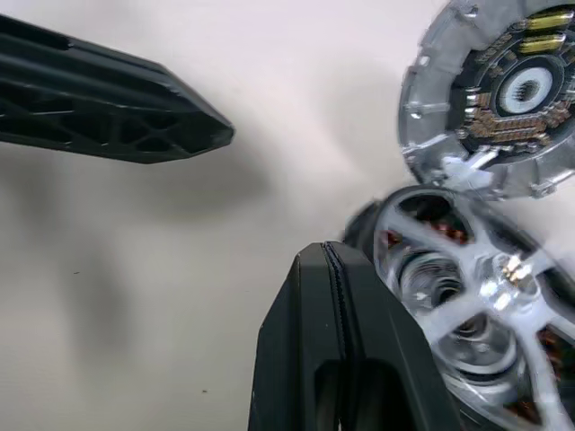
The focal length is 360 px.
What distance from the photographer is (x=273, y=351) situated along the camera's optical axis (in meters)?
0.061

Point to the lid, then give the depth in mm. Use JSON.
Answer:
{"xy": [490, 99], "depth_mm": 126}

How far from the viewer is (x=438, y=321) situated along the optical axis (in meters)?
0.108

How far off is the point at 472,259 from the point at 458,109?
0.180 feet

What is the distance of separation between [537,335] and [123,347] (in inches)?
5.17

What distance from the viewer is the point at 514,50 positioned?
116 millimetres

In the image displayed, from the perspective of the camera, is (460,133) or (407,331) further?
(460,133)

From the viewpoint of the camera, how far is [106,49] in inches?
4.04

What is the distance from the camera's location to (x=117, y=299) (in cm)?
12.6

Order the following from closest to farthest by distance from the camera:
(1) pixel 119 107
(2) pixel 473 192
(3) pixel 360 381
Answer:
(3) pixel 360 381 → (1) pixel 119 107 → (2) pixel 473 192

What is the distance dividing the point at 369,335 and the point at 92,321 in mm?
102

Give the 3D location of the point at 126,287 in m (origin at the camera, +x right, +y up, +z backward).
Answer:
(-0.058, -0.025, -0.129)

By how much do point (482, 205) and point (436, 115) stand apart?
3.8cm

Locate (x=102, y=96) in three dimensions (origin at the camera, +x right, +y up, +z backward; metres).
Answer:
(-0.050, 0.034, -0.096)

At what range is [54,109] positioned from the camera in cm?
9.3

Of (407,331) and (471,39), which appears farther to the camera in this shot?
(471,39)

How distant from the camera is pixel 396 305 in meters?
0.068

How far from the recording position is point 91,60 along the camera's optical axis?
3.81 inches
